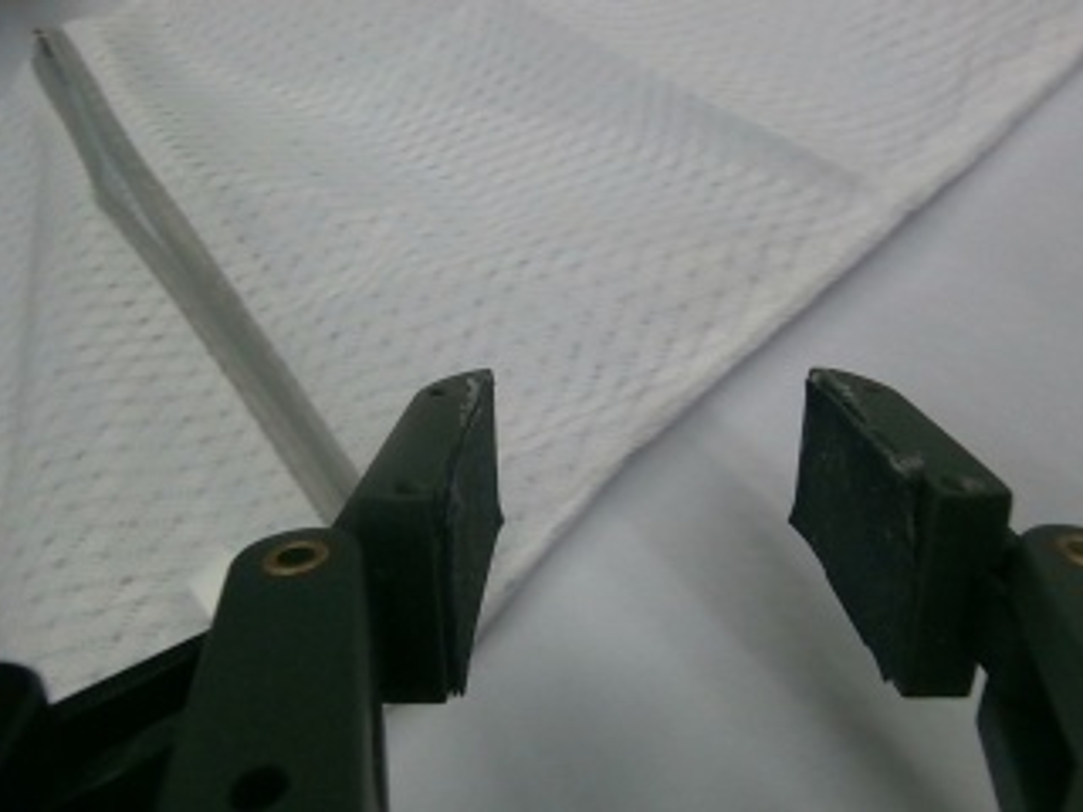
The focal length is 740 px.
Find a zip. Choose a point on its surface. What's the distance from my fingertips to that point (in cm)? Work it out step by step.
Where the fingertips would meet: at (666, 448), depth ≈ 11.2 cm
Zip: at (197, 289), depth ≈ 20.4 cm
Forward = object depth - fingertip depth = 20.4 - 11.2 = 9.2 cm
Right of the fingertips ≈ -12.3 cm
Down from the fingertips ≈ -3.9 cm
Straight-line distance = √(forward² + right² + down²) = √(9.2² + (-12.3)² + (-3.9)²) = 15.8 cm
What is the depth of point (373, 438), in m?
0.163
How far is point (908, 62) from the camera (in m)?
0.181
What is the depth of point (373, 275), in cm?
19.0
